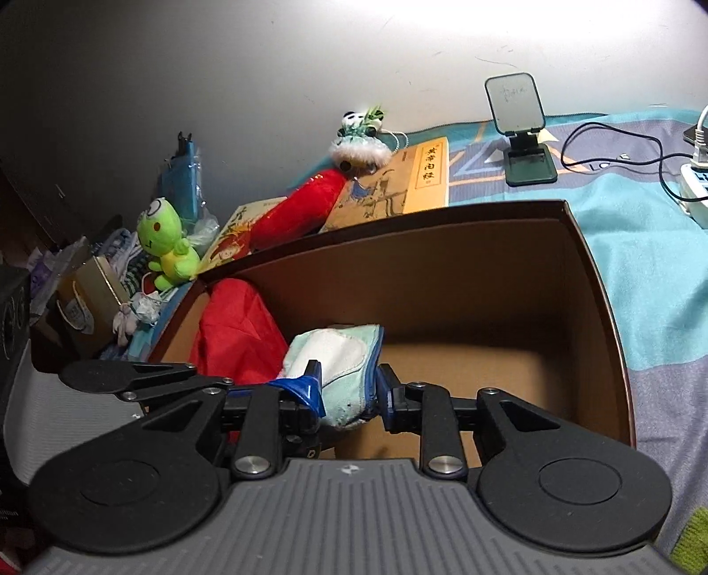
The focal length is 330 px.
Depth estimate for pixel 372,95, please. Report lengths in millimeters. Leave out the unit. 501
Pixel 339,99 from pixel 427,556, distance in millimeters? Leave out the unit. 616
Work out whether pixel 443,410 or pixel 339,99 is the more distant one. pixel 339,99
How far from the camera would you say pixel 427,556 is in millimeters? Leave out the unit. 35
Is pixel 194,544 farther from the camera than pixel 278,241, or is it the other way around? pixel 278,241
